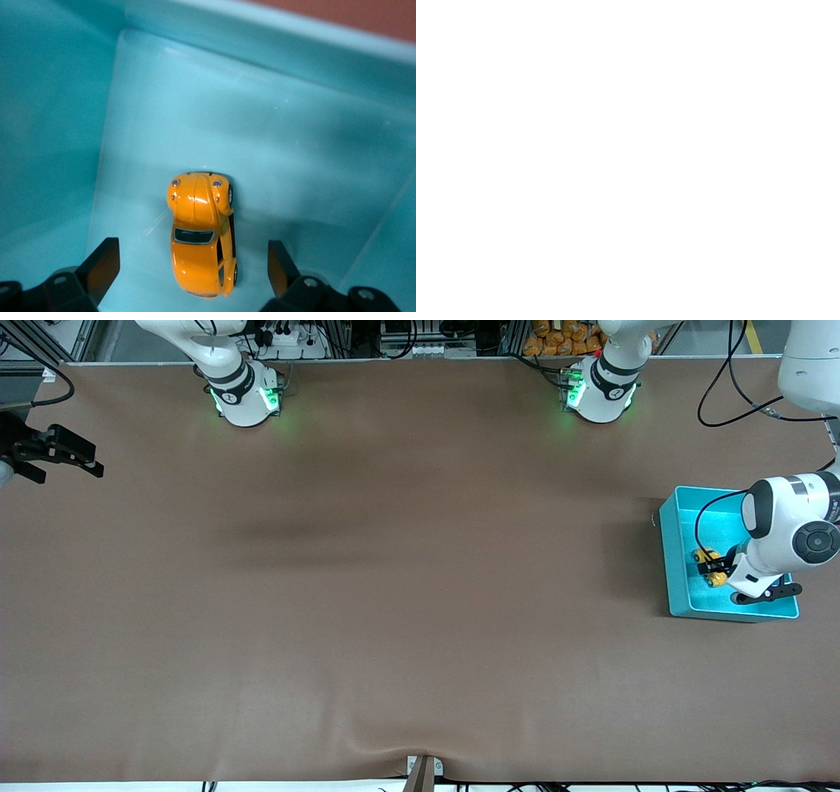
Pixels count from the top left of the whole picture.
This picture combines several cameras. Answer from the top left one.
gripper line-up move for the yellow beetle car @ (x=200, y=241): 4 millimetres right / 4 millimetres up
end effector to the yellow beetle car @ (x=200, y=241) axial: 10 millimetres
